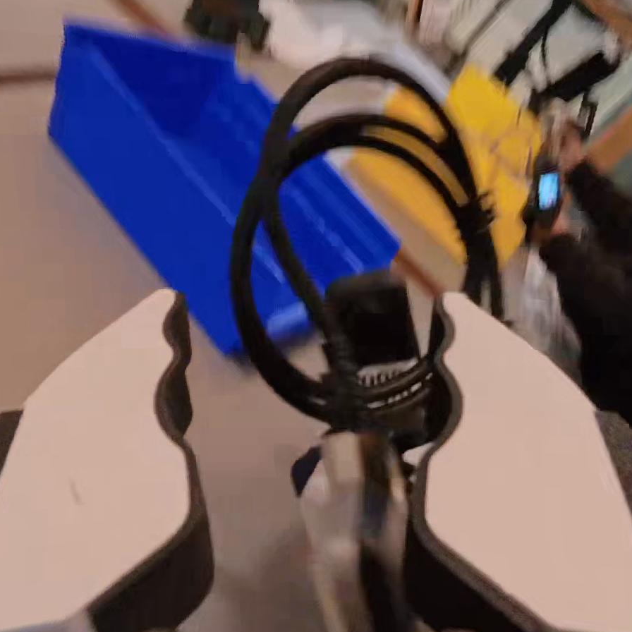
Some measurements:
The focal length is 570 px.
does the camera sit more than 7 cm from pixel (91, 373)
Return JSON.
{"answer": true}
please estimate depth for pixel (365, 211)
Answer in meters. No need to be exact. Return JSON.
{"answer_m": 0.59}
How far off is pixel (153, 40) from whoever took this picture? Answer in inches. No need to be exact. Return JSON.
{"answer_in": 21}
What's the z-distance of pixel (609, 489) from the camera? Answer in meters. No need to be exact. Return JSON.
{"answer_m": 0.08}
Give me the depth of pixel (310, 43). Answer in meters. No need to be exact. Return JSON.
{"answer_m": 1.17}
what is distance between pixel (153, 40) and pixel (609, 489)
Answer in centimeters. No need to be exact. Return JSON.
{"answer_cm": 56}
